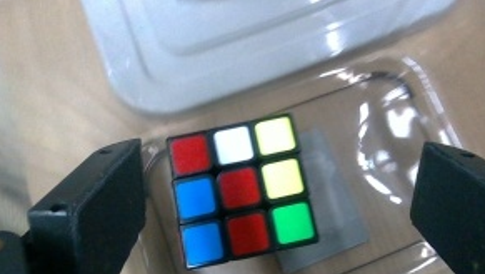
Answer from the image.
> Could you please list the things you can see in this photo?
There is a colourful puzzle cube, a clear plastic tray or lid, a greyish plastic lid or container, a brown surface and two dark gripper jaws.
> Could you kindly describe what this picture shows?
A scrambled puzzle cube sits at a clear plastic tray or lid on a brown surface, between two open dark gripper jaws, with a greyish plastic item behind it.
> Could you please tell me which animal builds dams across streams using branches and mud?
The beaver.
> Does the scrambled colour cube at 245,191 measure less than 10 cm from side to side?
yes
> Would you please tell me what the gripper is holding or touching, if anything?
Nothing, as far as I can see.
